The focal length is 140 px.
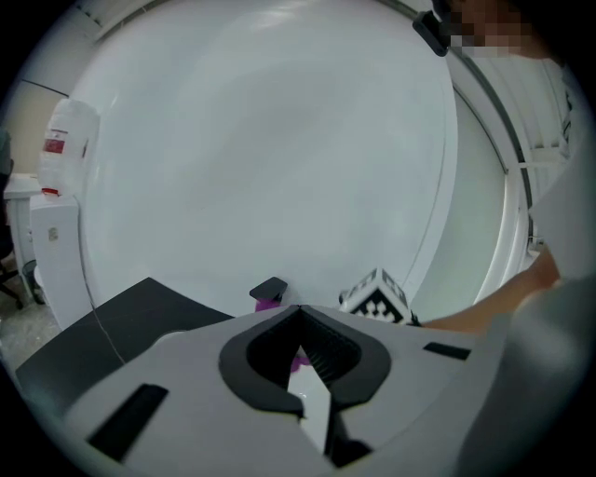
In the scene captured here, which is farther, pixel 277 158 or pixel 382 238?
pixel 382 238

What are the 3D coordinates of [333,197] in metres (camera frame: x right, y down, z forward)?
(0.087, -0.103, 0.335)

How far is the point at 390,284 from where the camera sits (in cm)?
15.9

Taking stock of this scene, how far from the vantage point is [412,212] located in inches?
14.29

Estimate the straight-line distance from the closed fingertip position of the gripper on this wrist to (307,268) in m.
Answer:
0.258

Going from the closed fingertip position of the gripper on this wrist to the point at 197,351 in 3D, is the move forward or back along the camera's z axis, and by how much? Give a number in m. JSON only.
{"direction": "back", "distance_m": 0.057}

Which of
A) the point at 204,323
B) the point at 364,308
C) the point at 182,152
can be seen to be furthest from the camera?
the point at 204,323

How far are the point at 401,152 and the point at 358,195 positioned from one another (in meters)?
0.212

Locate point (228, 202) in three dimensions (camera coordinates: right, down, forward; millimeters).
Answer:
(-172, -88, 319)

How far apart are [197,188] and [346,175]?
383mm

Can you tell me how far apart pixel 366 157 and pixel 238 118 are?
0.346 metres

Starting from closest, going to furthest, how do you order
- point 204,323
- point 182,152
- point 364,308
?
point 364,308
point 182,152
point 204,323

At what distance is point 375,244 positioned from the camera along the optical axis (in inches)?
14.56

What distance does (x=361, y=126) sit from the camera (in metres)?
0.302

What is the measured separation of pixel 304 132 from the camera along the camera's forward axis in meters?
0.298

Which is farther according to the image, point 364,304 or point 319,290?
point 319,290

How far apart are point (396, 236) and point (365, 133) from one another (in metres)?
0.305

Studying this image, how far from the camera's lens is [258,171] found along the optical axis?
1.017ft

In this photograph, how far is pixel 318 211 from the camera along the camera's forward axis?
339 mm

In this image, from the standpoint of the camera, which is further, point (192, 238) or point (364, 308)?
point (192, 238)

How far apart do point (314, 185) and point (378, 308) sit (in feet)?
0.935

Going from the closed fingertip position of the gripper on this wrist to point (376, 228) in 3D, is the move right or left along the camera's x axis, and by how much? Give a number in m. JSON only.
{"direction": "right", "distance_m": 0.208}

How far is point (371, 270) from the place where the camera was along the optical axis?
1.264 ft

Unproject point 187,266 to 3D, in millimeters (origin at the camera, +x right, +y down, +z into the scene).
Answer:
(-325, 83, 345)

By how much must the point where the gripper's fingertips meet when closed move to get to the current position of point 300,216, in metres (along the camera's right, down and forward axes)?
(-0.004, -0.107, 0.228)

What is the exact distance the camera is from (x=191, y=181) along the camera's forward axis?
300 mm

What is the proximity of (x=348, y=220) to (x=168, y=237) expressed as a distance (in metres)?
0.512
